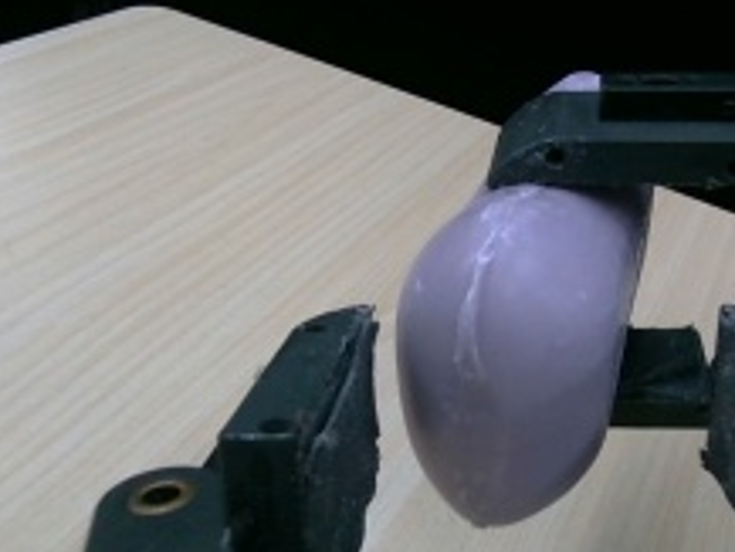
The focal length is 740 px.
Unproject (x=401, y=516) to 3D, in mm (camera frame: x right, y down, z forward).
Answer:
(13, 86, 260)

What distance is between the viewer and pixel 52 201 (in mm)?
404

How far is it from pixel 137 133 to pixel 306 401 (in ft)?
1.389

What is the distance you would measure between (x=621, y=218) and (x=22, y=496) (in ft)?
0.752

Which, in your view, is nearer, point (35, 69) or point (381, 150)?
point (381, 150)

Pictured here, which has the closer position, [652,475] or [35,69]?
[652,475]

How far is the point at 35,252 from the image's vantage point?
37.1 cm

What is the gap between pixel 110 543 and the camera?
0.214ft

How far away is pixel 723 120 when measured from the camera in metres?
0.112

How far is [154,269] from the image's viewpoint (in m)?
0.365

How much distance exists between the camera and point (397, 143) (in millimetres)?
486

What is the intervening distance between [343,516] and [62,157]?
0.404 metres

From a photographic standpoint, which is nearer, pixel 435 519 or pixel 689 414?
pixel 689 414

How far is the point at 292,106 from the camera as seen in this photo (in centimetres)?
51.8

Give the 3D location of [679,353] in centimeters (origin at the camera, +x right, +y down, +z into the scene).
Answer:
(6.2, 1.5, 13.7)

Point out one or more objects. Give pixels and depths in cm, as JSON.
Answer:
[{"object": "soap", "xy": [516, 347], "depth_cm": 10.4}]

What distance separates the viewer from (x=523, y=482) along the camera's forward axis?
112 millimetres

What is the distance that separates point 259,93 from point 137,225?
0.174m
